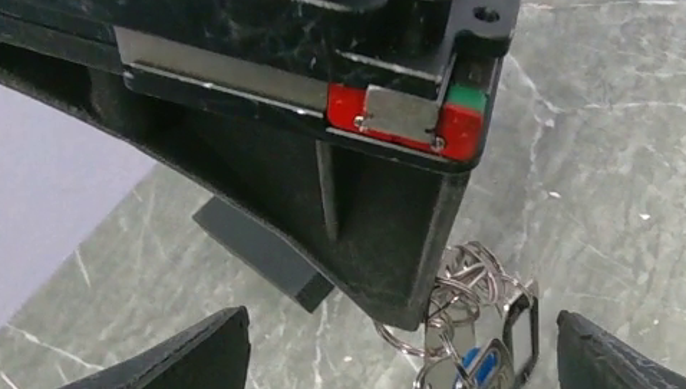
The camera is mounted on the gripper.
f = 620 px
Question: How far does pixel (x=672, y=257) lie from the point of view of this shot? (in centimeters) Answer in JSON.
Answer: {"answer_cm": 36.4}

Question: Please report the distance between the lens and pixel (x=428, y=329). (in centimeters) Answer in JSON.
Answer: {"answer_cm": 16.4}

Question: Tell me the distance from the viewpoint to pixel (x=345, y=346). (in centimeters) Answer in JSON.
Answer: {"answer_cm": 43.3}

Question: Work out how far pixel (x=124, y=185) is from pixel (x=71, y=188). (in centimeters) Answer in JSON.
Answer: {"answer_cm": 5.3}

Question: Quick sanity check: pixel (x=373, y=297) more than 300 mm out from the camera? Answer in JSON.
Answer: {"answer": false}

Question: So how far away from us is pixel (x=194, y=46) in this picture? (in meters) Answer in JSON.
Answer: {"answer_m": 0.081}

